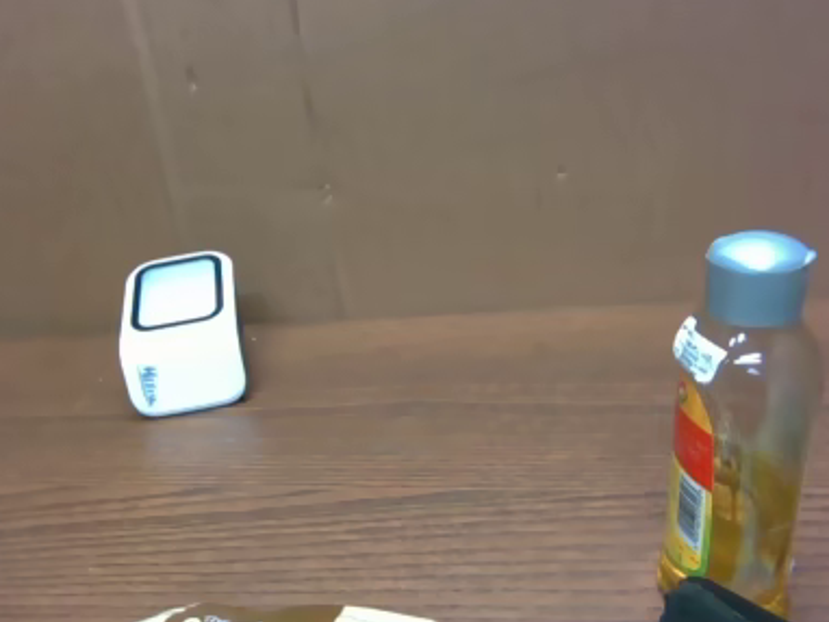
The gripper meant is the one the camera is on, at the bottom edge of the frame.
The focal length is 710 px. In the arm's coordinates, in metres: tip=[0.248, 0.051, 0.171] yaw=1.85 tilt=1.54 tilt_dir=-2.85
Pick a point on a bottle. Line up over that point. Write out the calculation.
Bottle: pixel (745, 341)
Spot straight below the gripper: below the image
Offset right in the image: about 0.137 m
Offset up in the image: about 0.150 m
Image right, in the arm's axes = (cos(yaw), sin(yaw)) = (cos(1.85), sin(1.85)) = (-0.276, 0.961)
Image up, in the arm's axes = (-sin(yaw), cos(yaw)) = (-0.961, -0.276)
Move = offset right * image right + offset up * image up = 0.137 * (-0.276, 0.961) + 0.150 * (-0.961, -0.276) = (-0.182, 0.090) m
Target = tip + move = (0.248, 0.051) + (-0.182, 0.090) = (0.066, 0.141) m
Length of the move = sqrt((-0.182)^2 + 0.090^2) = 0.203 m
Lined up before the move (within 0.02 m)? 0.203 >= 0.02, so no
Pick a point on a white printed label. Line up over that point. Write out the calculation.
White printed label: pixel (702, 356)
Spot straight below the gripper: below the image
Offset right in the image: about 0.125 m
Offset up in the image: about 0.156 m
Image right, in the arm's axes = (cos(yaw), sin(yaw)) = (cos(1.85), sin(1.85)) = (-0.276, 0.961)
Image up, in the arm's axes = (-sin(yaw), cos(yaw)) = (-0.961, -0.276)
Move = offset right * image right + offset up * image up = 0.125 * (-0.276, 0.961) + 0.156 * (-0.961, -0.276) = (-0.184, 0.077) m
Target = tip + move = (0.248, 0.051) + (-0.184, 0.077) = (0.064, 0.128) m
Length of the move = sqrt((-0.184)^2 + 0.077^2) = 0.199 m
Lined up before the move (within 0.02 m)? 0.199 >= 0.02, so no
